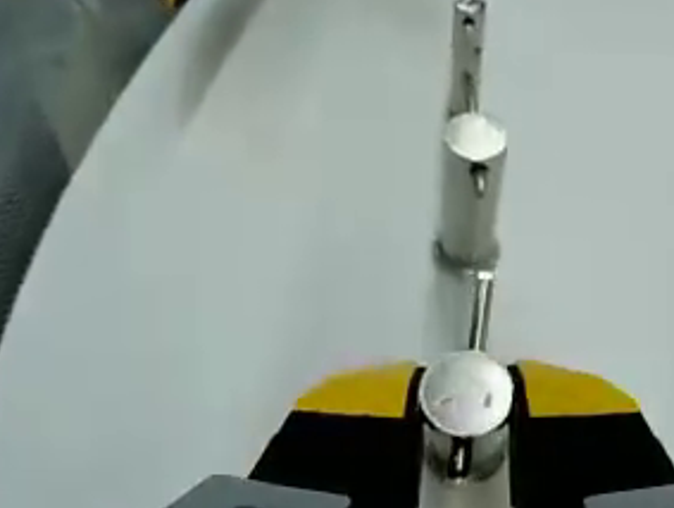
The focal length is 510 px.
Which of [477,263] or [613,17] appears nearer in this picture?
[477,263]

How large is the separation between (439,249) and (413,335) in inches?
1.48

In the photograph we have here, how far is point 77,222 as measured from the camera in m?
0.229

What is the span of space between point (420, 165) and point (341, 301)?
2.88 inches

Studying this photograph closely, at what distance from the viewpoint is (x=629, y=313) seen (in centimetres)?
16.5

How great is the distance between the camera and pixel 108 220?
0.743 ft

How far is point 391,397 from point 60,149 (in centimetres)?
26.9

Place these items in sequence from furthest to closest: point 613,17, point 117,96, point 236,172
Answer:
point 117,96 → point 613,17 → point 236,172

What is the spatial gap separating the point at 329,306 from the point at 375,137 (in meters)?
0.088

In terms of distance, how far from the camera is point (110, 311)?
0.200 m

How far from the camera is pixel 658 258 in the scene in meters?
0.173

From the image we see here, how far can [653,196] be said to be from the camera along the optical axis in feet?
0.621

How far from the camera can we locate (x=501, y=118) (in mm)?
228

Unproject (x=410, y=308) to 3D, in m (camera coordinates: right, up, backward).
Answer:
(0.026, -0.020, -0.183)

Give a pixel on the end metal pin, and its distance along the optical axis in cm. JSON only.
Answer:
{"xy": [465, 397], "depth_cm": 9.8}

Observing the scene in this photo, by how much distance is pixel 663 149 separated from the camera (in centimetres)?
20.1

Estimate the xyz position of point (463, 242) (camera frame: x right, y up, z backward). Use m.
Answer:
(0.043, 0.004, -0.171)

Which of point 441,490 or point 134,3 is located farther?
point 134,3
